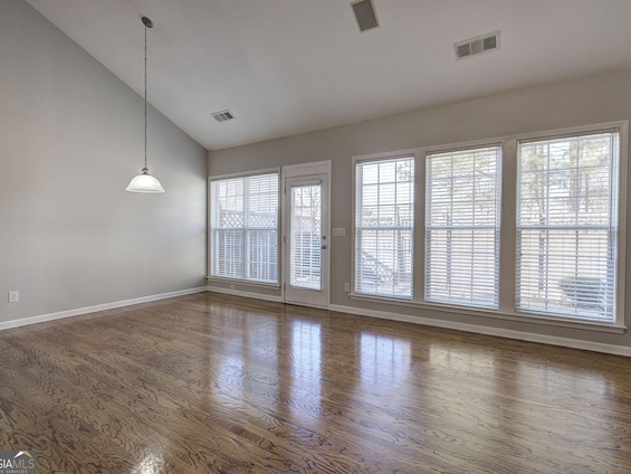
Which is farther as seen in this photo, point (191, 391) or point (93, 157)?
point (93, 157)

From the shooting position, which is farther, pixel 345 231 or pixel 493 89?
pixel 345 231

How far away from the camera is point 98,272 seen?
4806mm

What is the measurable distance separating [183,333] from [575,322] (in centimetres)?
423

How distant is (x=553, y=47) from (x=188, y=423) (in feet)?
14.3

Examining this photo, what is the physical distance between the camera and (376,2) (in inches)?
118

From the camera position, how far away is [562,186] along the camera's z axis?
11.0 feet

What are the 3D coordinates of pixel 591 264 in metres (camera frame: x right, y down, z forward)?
(2.80, 0.28, 3.22)

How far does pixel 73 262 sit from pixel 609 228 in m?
6.40

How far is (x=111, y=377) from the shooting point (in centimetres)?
262

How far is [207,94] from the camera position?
482cm

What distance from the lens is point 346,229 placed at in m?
4.76

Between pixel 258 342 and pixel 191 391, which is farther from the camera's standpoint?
pixel 258 342

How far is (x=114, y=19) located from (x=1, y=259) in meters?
3.15

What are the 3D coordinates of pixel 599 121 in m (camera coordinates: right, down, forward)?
(2.83, -1.15, 3.16)

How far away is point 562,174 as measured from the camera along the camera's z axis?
333cm

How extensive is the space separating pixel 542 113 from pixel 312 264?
11.4 ft

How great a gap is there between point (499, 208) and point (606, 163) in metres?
1.02

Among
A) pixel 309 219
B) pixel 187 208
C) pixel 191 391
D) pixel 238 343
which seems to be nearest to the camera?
pixel 191 391

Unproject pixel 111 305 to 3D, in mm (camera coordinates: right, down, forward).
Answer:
(-3080, 1037, 4952)

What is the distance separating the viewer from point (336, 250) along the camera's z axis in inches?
191

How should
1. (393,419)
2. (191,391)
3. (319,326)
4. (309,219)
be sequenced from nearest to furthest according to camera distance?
(393,419), (191,391), (319,326), (309,219)

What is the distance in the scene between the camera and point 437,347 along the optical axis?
10.9 feet
